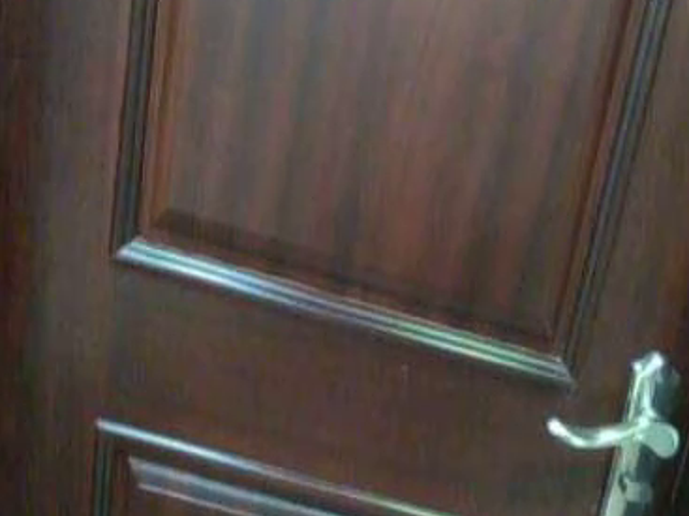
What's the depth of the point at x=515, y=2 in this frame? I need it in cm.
about 54.4 cm
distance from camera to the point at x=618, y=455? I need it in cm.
about 56.5 cm
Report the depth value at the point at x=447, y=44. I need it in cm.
about 55.3 cm
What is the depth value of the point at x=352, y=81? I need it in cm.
about 56.3 cm
